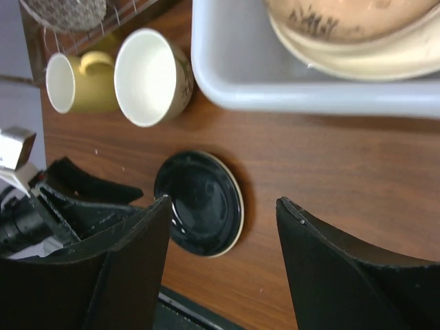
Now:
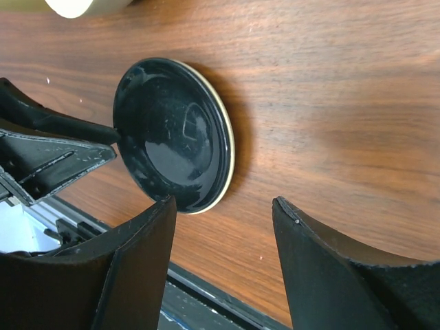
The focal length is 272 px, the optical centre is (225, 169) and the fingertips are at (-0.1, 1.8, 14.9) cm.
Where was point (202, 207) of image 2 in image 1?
[217, 252]
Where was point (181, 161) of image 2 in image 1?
[203, 218]
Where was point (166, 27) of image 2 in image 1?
[198, 129]
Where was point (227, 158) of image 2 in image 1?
[239, 216]
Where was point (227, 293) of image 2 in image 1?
[233, 322]
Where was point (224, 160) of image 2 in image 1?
[237, 218]
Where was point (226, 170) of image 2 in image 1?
[238, 225]
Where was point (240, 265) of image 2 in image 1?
[245, 297]
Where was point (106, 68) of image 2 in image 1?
[149, 149]
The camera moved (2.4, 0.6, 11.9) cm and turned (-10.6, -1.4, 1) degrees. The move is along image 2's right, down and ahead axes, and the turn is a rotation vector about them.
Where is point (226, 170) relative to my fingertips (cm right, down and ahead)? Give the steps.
In image 1: (238, 225)
Lens distortion: small
With the camera's turn undone = (238, 225) rotated by (10.6, 1.4, -1) degrees = (245, 174)
Parallax in x = 245 - 226 = 19 px
Pixels from centre = 245 - 225 = 20 px
Depth = (focal length * move right - pixels from centre * move ahead) / parallax = (272 * 2.4 - 20 * 11.9) / 19 = (652.8 - 238) / 19 = 414.8 / 19 = 21.8 cm
Right of the camera = (x - centre x) * depth / focal length = (226 - 225) * 21.8 / 272 = 0.1 cm
Down from the camera = (y - centre y) * depth / focal length = (170 - 169) * 21.8 / 272 = 0.1 cm
From the fingertips = (right, down, depth) - fingertips = (0.1, 0.1, 21.8) - (-0.1, 1.8, 14.9) = (0.2, -1.7, 6.9) cm
Is that point where the fingertips would close? no
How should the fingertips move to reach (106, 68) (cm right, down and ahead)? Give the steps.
In image 1: (149, 149)
Lens distortion: small
With the camera's turn undone = (149, 149) rotated by (10.6, 1.4, -1) degrees = (153, 99)
Parallax in x = 153 - 106 = 47 px
Pixels from centre = 153 - 225 = -72 px
Depth = (focal length * move right - pixels from centre * move ahead) / parallax = (272 * 2.4 - (-72) * 11.9) / 47 = (652.8 - (-856.8)) / 47 = 1509.6 / 47 = 32.1 cm
Right of the camera: about -14.2 cm
Down from the camera: about -12.1 cm
From the fingertips = (right, down, depth) - fingertips = (-14.2, -12.1, 32.1) - (-0.1, 1.8, 14.9) = (-14.1, -13.9, 17.2) cm
Is that point where the fingertips would close? no
